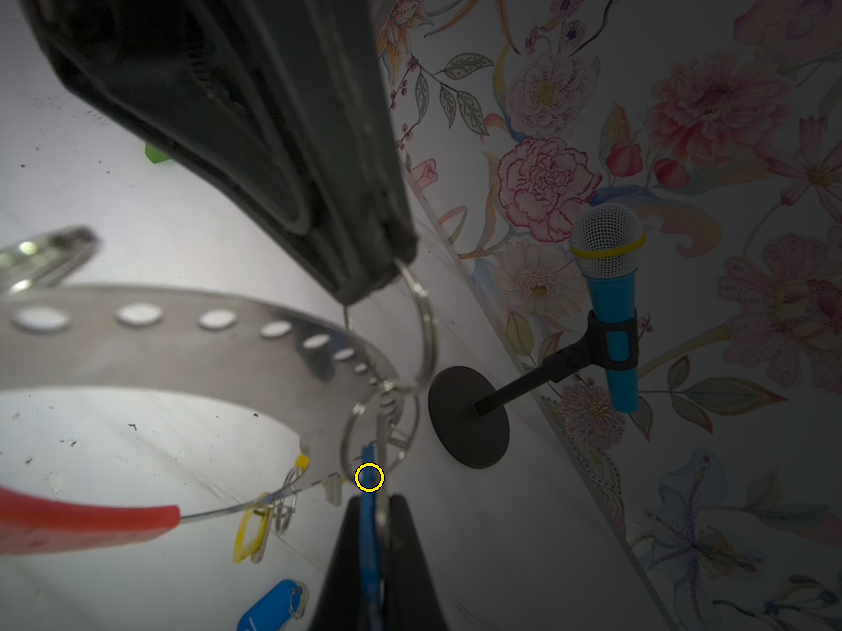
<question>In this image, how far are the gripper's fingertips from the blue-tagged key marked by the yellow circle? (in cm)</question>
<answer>roughly 2.2 cm</answer>
